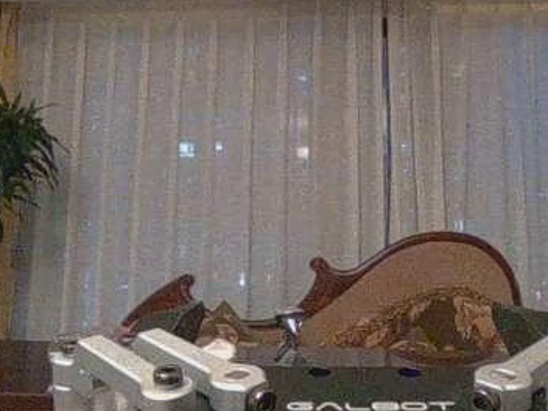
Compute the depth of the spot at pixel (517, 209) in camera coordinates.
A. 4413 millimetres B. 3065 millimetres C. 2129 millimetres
B

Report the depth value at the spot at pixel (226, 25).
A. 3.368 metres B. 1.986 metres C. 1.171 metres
A

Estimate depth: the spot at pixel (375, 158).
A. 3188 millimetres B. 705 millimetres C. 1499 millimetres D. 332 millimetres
A

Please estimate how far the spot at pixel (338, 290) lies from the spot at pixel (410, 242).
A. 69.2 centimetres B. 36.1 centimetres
B

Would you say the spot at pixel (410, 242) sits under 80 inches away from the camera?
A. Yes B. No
B

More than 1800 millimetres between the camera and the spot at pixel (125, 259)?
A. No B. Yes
B

